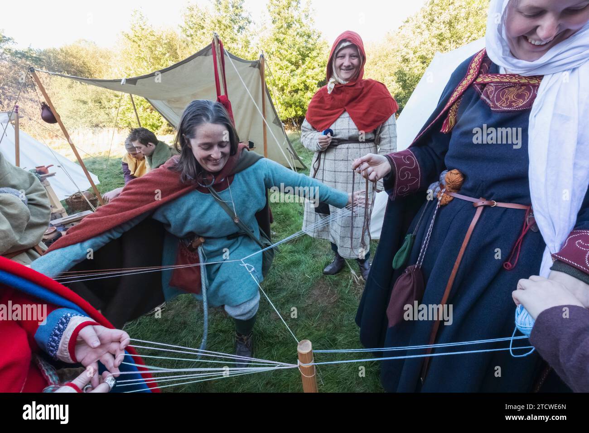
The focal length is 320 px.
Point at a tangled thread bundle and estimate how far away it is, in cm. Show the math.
Position in the image: (451, 185)
Edge pixels: (441, 205), (458, 170)
Size in pixels = √((458 − 441)² + (205 − 170)²) = 39 px
Actual size ≈ 11.3 cm
Distance = focal length × actual size / size in pixels = 320 × 11.3 / 39 = 92.7 cm
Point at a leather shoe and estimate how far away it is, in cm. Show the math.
Position in the image: (243, 348)
Edge pixels: (243, 368), (245, 334)
Size in pixels = √((245 − 243)² + (368 − 334)²) = 34 px
Actual size ≈ 16.0 cm
Distance = focal length × actual size / size in pixels = 320 × 16.0 / 34 = 150.6 cm
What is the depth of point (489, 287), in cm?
87.5
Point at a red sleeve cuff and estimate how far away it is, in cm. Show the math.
Position in the image: (404, 173)
Edge pixels: (403, 150), (404, 195)
Size in pixels = √((404 − 403)² + (195 − 150)²) = 45 px
Actual size ≈ 14.6 cm
Distance = focal length × actual size / size in pixels = 320 × 14.6 / 45 = 103.8 cm
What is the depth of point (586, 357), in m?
0.601
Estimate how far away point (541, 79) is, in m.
0.812
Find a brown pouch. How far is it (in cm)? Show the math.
Position in the image: (405, 293)
Edge pixels: (388, 327), (419, 266)
Size in pixels = √((419 − 388)² + (327 − 266)²) = 68 px
Actual size ≈ 21.0 cm
Distance = focal length × actual size / size in pixels = 320 × 21.0 / 68 = 98.8 cm
